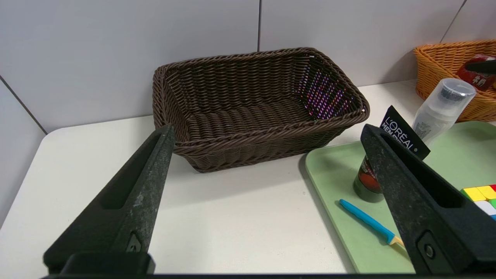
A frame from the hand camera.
Would a ruler show the brown basket at [257, 107] as wider than 7.5 centimeters?
Yep.

what length is the brown basket at [257, 107]
Report lengths in centimeters. Leave out the unit.
29.7

So how far away from us is the brown basket at [257, 107] in this picture? Report lengths in centimeters. Leave out the unit.
48.6

